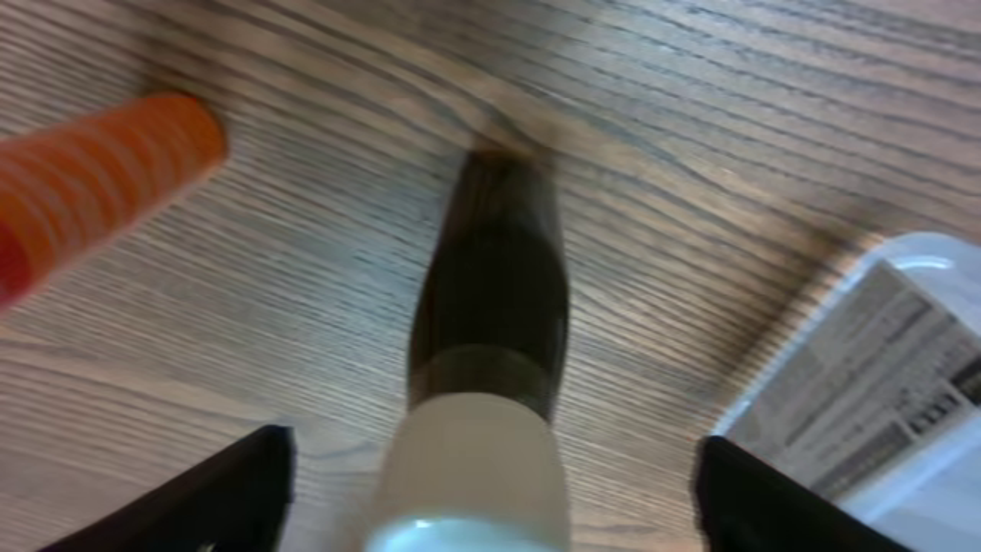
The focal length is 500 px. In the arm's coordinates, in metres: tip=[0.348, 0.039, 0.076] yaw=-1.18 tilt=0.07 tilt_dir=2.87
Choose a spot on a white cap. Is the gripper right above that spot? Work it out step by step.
White cap: at (472, 466)
Where the gripper would land: (501, 256)
Error right in the image ≈ -0.001 m
Error up in the image ≈ 0.022 m, after correcting for the viewing angle (in raw pixels, the point is below the landing spot)
Image right, in the arm's axes = (cos(yaw), sin(yaw)) = (cos(-1.18), sin(-1.18)) = (0.381, -0.925)
Image up, in the arm's axes = (-sin(yaw), cos(yaw)) = (0.925, 0.381)
Move = error right * image right + error up * image up = -0.001 * (0.381, -0.925) + 0.022 * (0.925, 0.381) = (0.020, 0.009) m
New position = tip + move = (0.348, 0.039) + (0.020, 0.009) = (0.368, 0.048) m
Length of the move = sqrt(0.020^2 + 0.009^2) = 0.022 m
Lined up (within 0.02 m)? 0.022 >= 0.02, so no
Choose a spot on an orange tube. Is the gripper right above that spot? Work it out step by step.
Orange tube: at (100, 175)
Where the gripper would land: (501, 256)
Error right in the image ≈ -0.088 m
Error up in the image ≈ 0.041 m
Image right, in the arm's axes = (cos(yaw), sin(yaw)) = (cos(-1.18), sin(-1.18)) = (0.381, -0.925)
Image up, in the arm's axes = (-sin(yaw), cos(yaw)) = (0.925, 0.381)
Move = error right * image right + error up * image up = -0.088 * (0.381, -0.925) + 0.041 * (0.925, 0.381) = (0.004, 0.097) m
New position = tip + move = (0.348, 0.039) + (0.004, 0.097) = (0.352, 0.136) m
Length of the move = sqrt(0.004^2 + 0.097^2) = 0.097 m
Lined up (within 0.02 m)? 0.097 >= 0.02, so no
